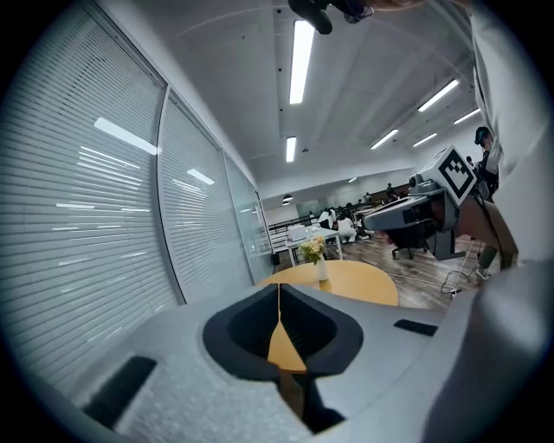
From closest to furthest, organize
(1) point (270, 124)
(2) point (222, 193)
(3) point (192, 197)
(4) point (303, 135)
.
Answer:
(3) point (192, 197)
(2) point (222, 193)
(1) point (270, 124)
(4) point (303, 135)

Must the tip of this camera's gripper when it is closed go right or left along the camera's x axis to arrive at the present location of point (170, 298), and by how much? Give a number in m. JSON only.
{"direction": "left", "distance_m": 0.487}

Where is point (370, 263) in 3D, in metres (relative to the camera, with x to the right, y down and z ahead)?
(1.772, 0.821, 2.110)

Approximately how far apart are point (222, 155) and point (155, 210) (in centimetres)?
145.3

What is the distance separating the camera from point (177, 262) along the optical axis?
0.552 m

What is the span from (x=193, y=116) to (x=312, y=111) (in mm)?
3156

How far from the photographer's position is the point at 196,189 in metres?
0.887

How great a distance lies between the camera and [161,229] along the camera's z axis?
0.493 metres

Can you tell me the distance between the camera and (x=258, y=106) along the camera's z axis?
88.67 inches

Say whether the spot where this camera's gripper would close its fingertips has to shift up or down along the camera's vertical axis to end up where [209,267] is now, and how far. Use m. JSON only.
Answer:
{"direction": "down", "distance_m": 0.277}

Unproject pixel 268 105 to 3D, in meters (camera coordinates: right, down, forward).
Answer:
(-0.168, -2.466, 2.281)

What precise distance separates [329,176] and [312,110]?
2682 millimetres

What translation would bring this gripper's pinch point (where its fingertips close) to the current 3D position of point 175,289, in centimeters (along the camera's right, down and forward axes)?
(-48.8, 27.5, 37.6)

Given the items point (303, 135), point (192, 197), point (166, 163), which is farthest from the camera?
point (303, 135)

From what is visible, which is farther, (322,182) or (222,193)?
(322,182)

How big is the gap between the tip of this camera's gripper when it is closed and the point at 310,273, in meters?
1.009

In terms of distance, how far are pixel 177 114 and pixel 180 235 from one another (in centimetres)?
95.3

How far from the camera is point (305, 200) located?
5621mm

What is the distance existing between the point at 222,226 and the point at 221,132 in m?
1.508

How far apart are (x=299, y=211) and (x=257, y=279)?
429.0cm

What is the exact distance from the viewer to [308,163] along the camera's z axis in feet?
15.852

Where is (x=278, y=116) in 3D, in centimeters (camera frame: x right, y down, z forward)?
(4.1, -251.5, 266.7)

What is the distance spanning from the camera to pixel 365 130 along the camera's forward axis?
12.109 ft

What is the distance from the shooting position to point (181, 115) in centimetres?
75.4

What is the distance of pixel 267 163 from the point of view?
486.7 cm

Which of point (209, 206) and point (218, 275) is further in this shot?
point (209, 206)
